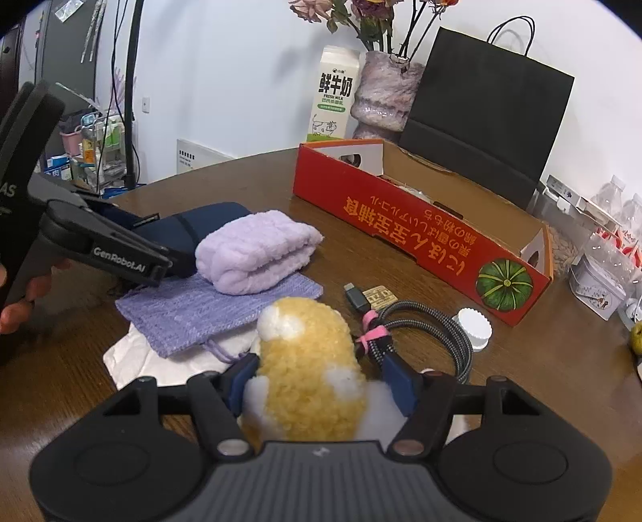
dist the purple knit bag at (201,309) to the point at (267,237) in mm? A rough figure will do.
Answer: 73 millimeters
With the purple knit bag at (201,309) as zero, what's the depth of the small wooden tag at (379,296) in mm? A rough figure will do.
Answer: 64 millimeters
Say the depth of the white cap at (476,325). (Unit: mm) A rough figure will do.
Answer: 233 millimeters
